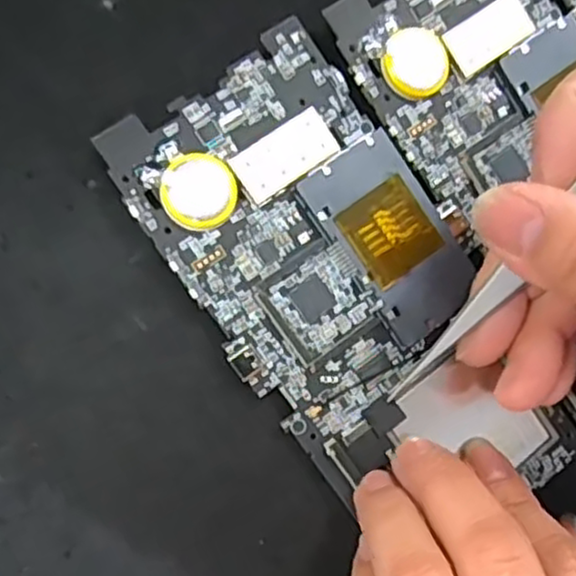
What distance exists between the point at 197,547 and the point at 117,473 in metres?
0.030

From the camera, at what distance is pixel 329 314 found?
21.0cm

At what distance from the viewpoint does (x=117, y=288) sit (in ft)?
0.674

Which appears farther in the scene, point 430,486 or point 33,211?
point 33,211

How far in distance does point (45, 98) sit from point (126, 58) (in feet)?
0.082

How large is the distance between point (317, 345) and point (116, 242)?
0.063 meters

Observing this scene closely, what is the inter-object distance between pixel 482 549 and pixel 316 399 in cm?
6.7

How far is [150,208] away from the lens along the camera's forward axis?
20.2 cm

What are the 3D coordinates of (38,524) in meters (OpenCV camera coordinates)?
(-0.066, 0.064, 0.193)

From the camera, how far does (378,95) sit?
0.721 feet

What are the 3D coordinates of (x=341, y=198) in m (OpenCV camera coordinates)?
(0.016, -0.025, 0.210)

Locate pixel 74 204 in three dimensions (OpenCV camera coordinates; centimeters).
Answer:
(-5.8, -2.2, 20.8)

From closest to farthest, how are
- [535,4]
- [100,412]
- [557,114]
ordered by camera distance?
[557,114] → [100,412] → [535,4]

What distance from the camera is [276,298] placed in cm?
20.7

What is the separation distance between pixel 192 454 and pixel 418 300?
0.079 metres

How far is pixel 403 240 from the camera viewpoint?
0.700ft

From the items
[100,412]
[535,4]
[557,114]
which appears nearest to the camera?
[557,114]

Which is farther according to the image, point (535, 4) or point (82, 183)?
point (535, 4)

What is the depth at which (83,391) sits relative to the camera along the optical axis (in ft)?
0.642

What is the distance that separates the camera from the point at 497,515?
16.3 centimetres

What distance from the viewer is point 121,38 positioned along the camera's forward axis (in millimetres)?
216

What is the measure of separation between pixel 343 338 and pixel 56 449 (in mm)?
84
